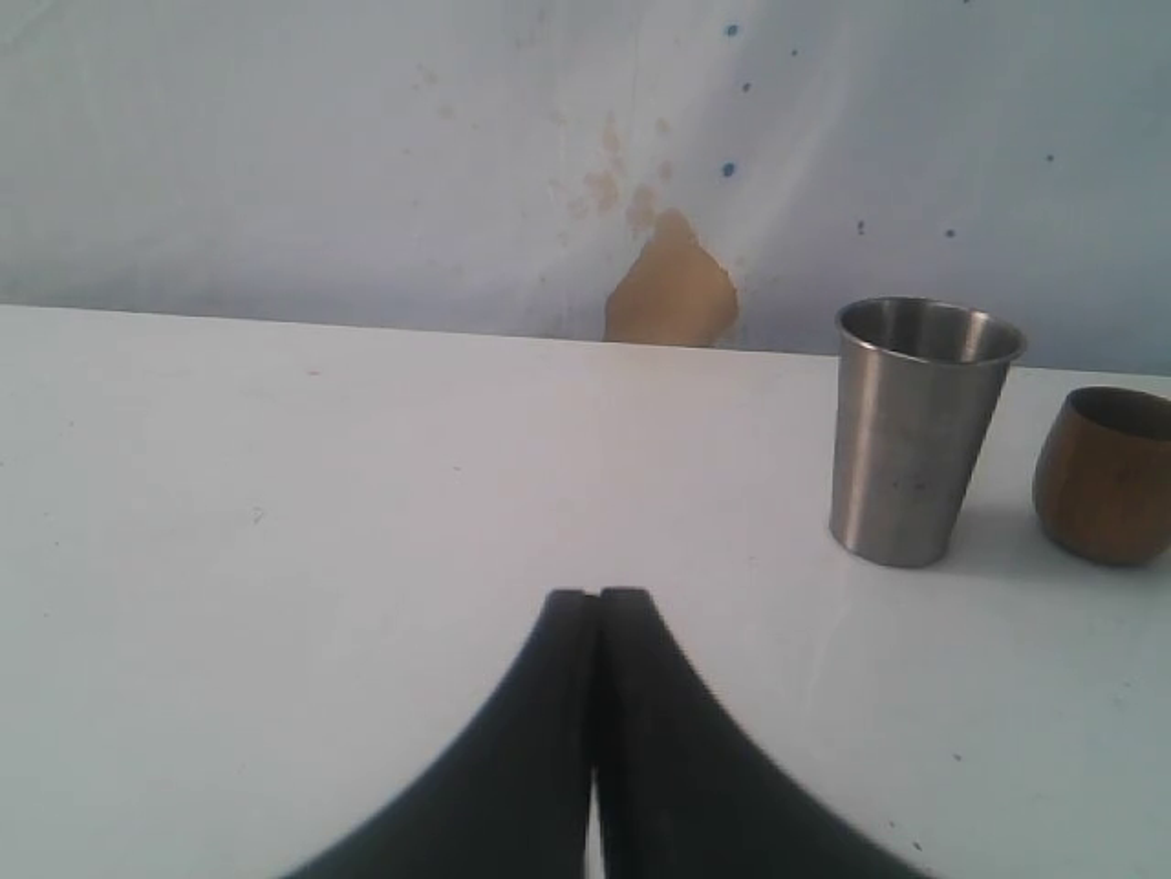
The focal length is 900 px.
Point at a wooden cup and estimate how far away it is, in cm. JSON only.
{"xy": [1109, 477], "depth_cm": 45.5}
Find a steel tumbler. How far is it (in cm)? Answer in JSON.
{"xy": [917, 429], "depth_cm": 43.6}
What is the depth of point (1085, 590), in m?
0.464
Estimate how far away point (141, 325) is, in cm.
76.9
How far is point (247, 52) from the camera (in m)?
0.740
